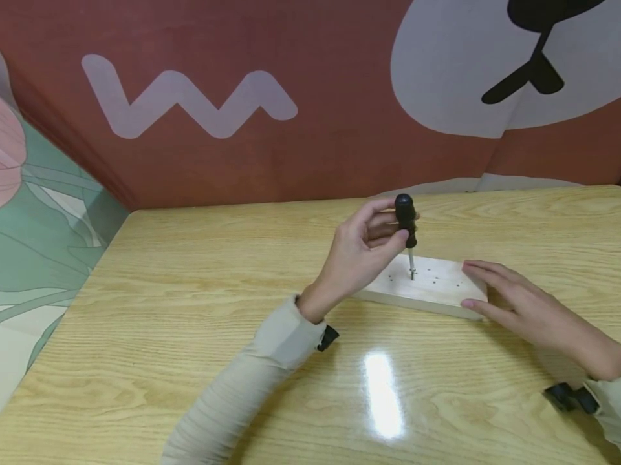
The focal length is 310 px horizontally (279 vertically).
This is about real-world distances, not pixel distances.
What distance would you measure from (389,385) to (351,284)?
0.608 feet

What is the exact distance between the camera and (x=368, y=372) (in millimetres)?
404

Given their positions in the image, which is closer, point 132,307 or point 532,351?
point 532,351

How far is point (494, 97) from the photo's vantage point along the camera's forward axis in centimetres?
39.4

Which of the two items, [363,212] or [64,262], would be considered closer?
[363,212]

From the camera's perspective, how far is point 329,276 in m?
0.327

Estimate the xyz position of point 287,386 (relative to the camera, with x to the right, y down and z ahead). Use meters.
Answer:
(-0.030, 0.230, 0.409)

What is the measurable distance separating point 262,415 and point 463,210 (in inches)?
19.21

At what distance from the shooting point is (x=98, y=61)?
0.391 meters

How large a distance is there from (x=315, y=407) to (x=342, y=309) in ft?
0.484

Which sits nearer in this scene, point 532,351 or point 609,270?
point 532,351

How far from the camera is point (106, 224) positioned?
0.648m

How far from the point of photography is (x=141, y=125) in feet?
1.545

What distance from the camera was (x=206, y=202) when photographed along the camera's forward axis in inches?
26.79

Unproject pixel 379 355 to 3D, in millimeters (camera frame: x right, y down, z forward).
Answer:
(95, 188, 417)

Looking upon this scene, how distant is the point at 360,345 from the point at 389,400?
0.267 ft

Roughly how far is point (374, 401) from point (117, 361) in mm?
393

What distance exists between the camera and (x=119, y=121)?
1.534ft

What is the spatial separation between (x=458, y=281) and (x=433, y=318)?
2.77 inches

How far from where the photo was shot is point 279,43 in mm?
345

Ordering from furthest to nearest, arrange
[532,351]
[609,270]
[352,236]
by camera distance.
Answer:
[609,270], [532,351], [352,236]

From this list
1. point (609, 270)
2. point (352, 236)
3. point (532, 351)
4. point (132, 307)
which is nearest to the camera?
point (352, 236)

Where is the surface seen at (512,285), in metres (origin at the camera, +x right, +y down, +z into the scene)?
(0.239, 0.070, 0.358)
